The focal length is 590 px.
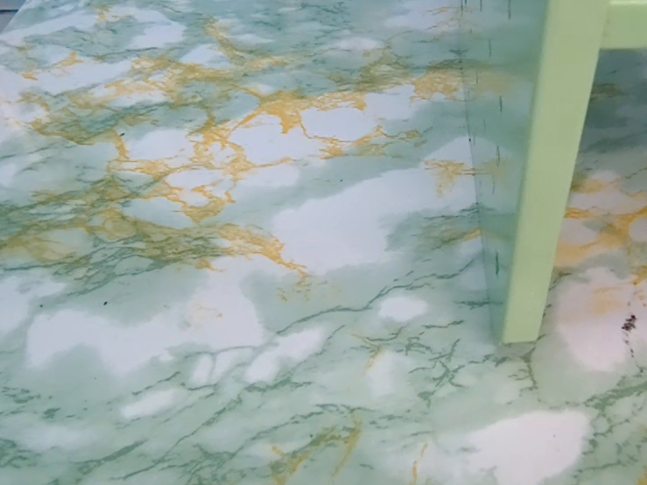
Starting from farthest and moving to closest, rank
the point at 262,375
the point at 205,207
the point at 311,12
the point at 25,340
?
the point at 311,12 > the point at 205,207 > the point at 25,340 > the point at 262,375

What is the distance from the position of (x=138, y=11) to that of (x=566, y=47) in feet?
1.093

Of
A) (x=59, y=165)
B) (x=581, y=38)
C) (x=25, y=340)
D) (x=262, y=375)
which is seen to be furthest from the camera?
(x=59, y=165)

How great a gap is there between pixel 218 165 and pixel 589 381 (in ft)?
0.613

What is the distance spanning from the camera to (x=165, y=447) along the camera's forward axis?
7.91 inches

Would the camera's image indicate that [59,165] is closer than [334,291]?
No

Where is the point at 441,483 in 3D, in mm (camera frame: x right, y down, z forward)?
(38, 70, 179)

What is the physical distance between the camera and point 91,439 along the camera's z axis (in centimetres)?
20.7

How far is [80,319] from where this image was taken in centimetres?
24.0

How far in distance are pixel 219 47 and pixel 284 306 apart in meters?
0.184

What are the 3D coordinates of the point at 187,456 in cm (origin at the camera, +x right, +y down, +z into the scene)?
(-4.1, 6.3, 19.8)

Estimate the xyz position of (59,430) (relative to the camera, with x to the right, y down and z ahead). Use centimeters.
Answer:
(-8.3, 5.7, 21.1)

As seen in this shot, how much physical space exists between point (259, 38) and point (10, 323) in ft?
0.645

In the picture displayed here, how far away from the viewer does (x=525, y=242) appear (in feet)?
0.504

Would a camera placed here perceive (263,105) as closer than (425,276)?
No

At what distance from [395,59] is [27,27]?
0.223 m

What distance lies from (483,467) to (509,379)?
0.103ft

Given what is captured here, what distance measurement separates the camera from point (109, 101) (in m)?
0.331

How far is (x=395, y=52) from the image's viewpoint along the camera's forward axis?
0.335 metres

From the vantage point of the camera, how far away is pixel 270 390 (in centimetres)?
20.9

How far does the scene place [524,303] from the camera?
0.571ft

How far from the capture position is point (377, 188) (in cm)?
26.5
